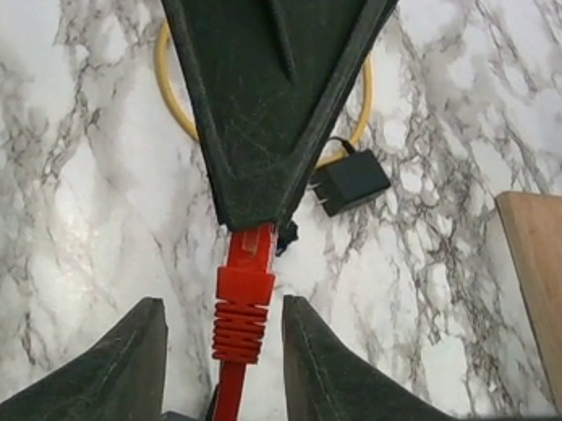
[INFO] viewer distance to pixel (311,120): 5.7 in
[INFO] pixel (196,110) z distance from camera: 5.6 in
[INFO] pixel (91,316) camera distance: 14.6 in
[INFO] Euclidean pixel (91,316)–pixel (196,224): 3.8 in
